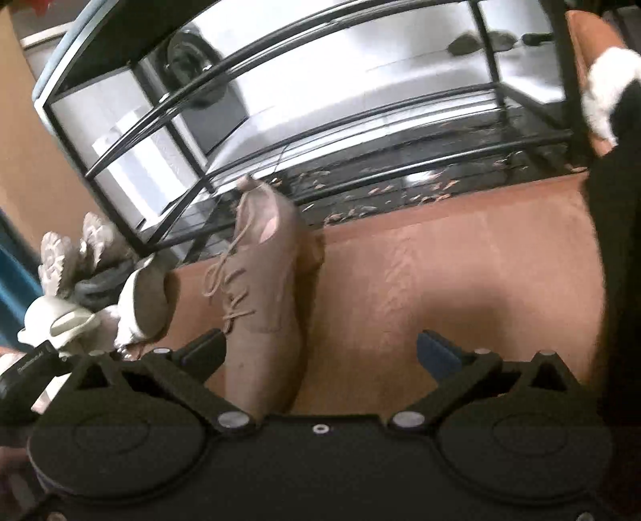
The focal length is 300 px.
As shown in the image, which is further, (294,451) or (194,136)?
(194,136)

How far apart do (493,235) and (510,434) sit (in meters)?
0.276

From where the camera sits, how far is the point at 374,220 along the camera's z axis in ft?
1.220

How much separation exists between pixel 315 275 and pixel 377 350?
0.129 m

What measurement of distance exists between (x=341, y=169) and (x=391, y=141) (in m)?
0.117

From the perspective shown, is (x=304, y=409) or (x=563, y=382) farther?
(x=304, y=409)

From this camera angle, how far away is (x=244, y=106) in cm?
160.6

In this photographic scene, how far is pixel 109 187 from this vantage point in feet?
2.540

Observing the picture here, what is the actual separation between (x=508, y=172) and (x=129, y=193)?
39.88 inches

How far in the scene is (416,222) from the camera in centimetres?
33.8

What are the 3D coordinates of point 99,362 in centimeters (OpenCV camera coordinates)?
(-6.6, 3.0, 6.8)

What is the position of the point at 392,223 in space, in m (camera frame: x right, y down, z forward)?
(0.086, -0.048, 0.354)

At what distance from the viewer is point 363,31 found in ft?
3.976

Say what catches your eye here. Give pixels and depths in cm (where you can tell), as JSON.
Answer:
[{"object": "black wire rack", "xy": [400, 108]}, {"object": "tan lace-up shoe", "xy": [263, 305]}, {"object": "wooden floor", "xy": [461, 281], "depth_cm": 25.5}]

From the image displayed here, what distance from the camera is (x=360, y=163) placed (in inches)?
20.38

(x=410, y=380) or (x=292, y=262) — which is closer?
(x=410, y=380)

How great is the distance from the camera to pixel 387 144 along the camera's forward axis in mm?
531

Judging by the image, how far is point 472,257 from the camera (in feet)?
0.877
